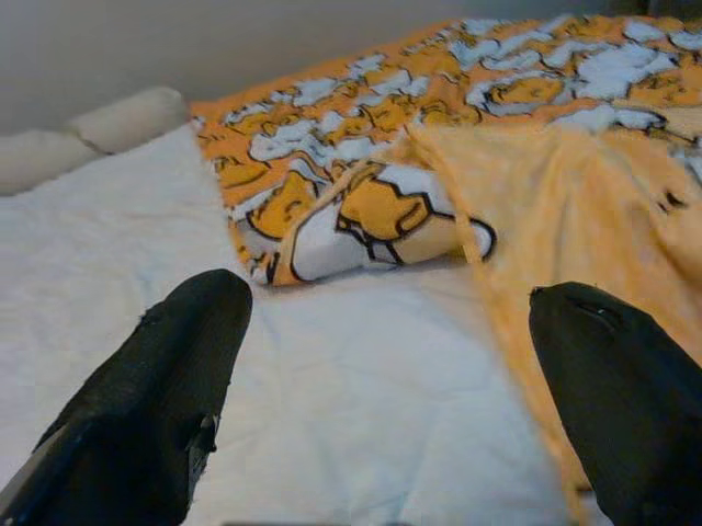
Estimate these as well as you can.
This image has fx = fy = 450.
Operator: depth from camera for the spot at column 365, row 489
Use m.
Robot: 0.294 meters
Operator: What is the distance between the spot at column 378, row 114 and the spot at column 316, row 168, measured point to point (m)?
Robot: 0.227 meters
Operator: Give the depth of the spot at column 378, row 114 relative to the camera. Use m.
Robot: 0.803 meters
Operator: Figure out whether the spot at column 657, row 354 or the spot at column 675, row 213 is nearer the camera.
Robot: the spot at column 657, row 354
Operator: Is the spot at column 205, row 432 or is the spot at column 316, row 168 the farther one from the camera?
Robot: the spot at column 316, row 168
